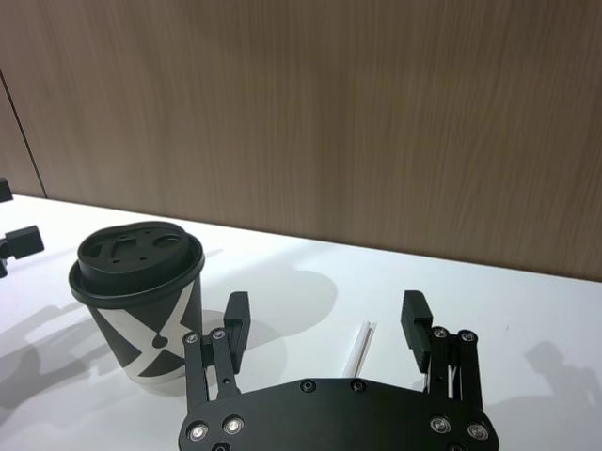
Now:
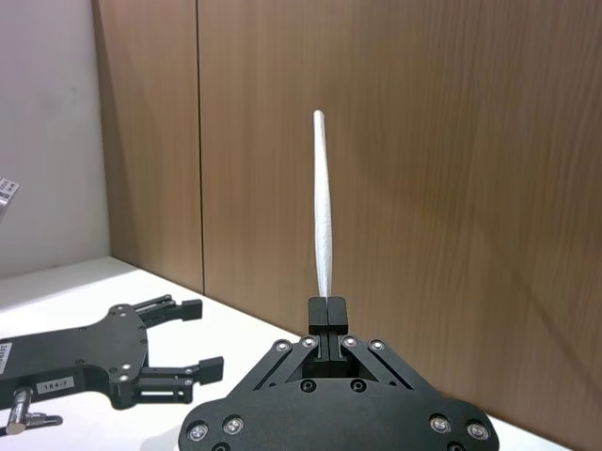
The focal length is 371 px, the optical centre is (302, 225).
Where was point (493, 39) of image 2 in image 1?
out of view
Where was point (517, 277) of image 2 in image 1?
[344, 111]
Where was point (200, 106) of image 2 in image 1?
out of view
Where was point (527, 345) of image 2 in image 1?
[359, 174]
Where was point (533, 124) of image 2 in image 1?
out of view
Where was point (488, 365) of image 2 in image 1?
[332, 201]
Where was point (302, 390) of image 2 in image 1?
on the gripper
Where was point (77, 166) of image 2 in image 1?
out of view
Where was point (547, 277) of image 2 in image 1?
[367, 106]
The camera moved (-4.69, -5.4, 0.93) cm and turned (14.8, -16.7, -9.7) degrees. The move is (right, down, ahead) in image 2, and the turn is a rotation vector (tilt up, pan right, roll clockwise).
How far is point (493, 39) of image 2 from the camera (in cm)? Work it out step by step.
In image 1: out of view, so can't triangulate
Estimated depth ≈ 33.8 cm
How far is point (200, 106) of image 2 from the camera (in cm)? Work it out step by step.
In image 1: out of view, so can't triangulate
Estimated depth ≈ 58.9 cm
